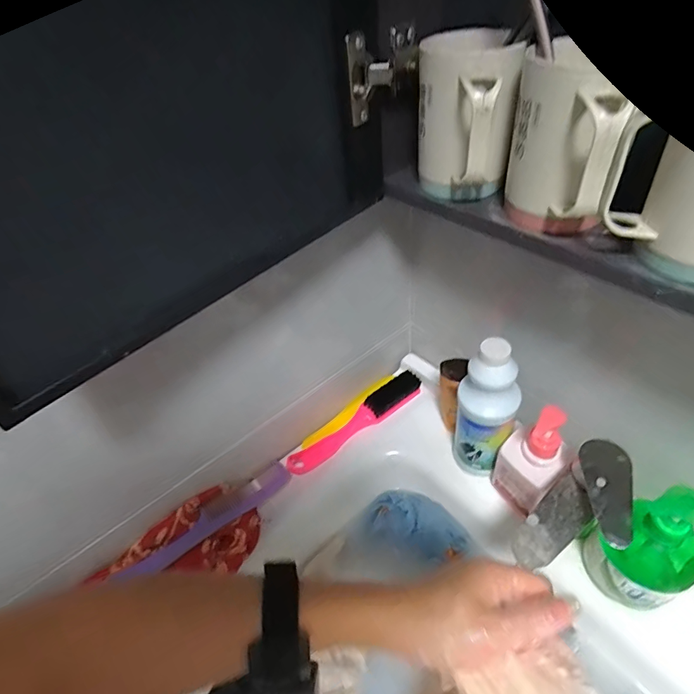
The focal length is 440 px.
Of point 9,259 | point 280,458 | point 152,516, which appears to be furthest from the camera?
point 280,458

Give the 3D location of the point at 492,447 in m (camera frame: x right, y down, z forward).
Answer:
(0.166, 0.114, 0.500)

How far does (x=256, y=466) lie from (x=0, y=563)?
263 millimetres

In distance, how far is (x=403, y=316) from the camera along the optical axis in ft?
2.029

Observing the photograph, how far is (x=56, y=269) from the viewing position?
255 mm

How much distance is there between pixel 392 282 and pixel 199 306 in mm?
311

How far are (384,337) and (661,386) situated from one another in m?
0.335

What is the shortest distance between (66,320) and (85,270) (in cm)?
5.7

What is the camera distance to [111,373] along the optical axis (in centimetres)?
35.9

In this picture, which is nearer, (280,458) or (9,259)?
(9,259)

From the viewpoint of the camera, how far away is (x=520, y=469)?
18.42 inches

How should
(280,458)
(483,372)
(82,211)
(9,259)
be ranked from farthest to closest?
(280,458) → (483,372) → (9,259) → (82,211)

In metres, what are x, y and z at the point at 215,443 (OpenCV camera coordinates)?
(-0.152, 0.111, 0.507)

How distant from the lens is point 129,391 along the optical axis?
1.273ft

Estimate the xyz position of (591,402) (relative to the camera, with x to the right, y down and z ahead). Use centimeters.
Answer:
(28.8, 6.5, 51.7)

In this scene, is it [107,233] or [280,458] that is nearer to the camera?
[107,233]

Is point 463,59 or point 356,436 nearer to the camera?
point 463,59

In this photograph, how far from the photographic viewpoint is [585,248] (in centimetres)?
30.8

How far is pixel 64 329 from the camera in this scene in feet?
1.007

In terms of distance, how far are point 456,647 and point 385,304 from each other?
0.405 meters

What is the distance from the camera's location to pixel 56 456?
388mm

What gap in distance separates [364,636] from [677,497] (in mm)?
272

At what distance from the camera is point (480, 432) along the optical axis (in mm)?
487
